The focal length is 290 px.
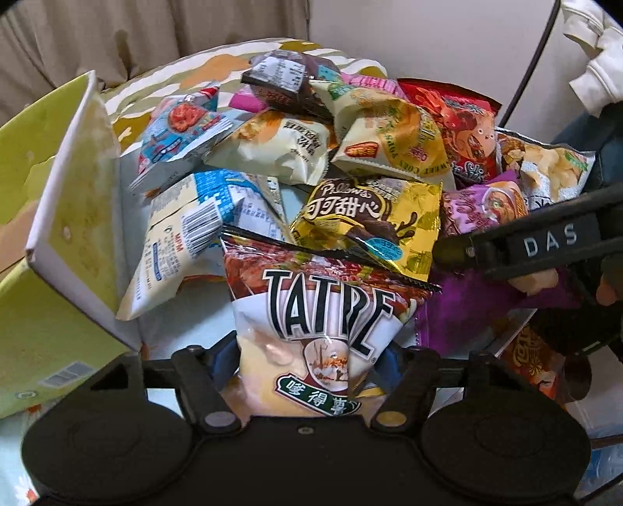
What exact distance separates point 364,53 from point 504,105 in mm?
644

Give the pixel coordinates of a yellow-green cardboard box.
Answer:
[51,217]

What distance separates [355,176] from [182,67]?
1014mm

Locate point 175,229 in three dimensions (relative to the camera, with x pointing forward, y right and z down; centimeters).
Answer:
(15.4, -7.6, -2.3)

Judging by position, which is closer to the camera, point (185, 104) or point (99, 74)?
point (185, 104)

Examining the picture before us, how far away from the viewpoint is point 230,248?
5.36 inches

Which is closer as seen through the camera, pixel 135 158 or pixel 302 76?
pixel 302 76

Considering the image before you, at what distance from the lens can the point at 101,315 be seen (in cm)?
12.7

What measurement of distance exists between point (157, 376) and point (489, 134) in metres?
0.315

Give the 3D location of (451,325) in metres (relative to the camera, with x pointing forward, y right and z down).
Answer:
(0.161, 0.089, 0.035)

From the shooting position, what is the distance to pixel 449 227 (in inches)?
6.78

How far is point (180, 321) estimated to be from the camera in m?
0.189

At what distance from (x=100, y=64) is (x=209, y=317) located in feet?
4.365

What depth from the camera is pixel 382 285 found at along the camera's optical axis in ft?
0.424

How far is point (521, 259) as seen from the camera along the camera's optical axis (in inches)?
4.25

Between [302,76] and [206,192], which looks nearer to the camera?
[206,192]

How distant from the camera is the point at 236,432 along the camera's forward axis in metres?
0.057

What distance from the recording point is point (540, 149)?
0.185m
